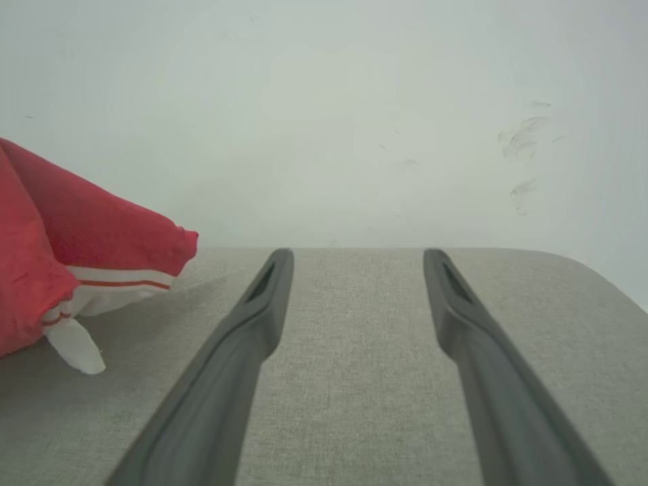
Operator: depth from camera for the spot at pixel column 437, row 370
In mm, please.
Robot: 244 mm
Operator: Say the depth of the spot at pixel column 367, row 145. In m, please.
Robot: 0.558 m
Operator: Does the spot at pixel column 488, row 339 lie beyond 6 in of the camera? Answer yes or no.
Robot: No
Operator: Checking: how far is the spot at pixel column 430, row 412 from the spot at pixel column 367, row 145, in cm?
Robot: 44.5 cm
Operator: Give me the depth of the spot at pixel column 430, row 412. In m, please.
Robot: 0.214 m
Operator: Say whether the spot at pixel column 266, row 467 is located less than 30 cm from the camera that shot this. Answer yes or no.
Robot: Yes
